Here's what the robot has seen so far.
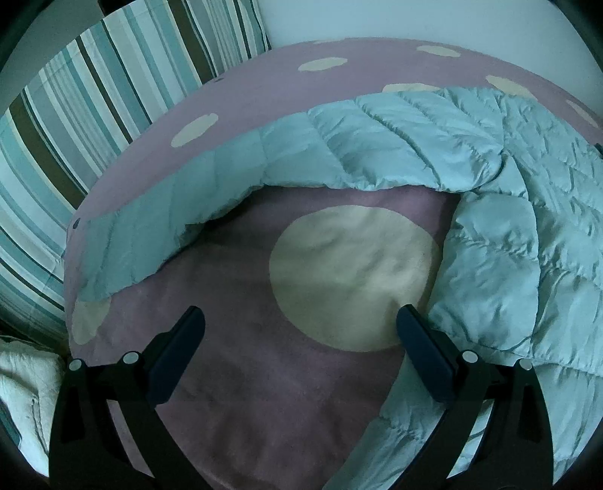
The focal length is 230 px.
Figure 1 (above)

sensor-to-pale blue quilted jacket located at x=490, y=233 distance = 9 cm
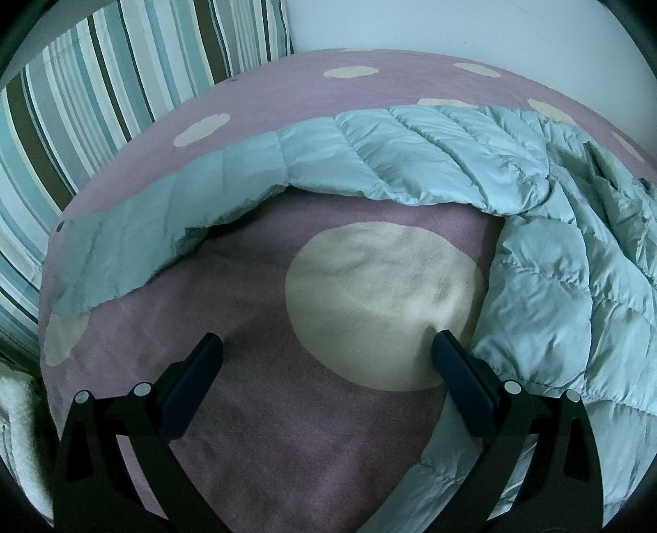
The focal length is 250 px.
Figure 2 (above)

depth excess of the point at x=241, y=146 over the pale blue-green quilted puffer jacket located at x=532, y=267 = 10 cm
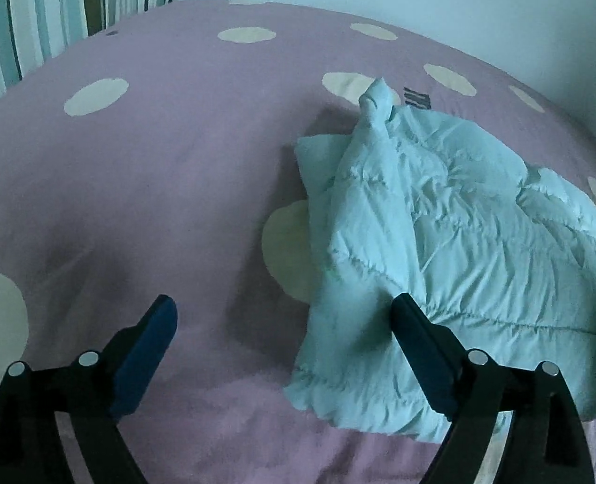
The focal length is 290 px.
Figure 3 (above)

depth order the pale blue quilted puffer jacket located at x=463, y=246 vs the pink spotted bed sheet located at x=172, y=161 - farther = The pink spotted bed sheet
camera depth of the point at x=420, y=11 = 50 cm
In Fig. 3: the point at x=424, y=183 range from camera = 20 cm
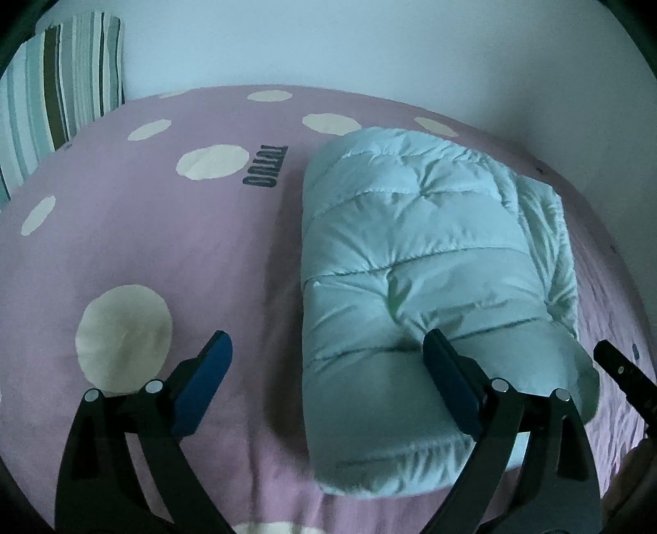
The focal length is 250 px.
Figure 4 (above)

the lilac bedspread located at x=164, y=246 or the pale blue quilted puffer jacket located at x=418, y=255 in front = The pale blue quilted puffer jacket
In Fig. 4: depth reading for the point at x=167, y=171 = 27 cm
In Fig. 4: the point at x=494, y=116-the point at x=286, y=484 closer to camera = The point at x=286, y=484
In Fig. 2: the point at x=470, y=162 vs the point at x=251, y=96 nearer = The point at x=470, y=162
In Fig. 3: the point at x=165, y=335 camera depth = 10 cm
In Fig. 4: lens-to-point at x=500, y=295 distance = 10 cm
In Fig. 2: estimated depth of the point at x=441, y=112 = 19 cm
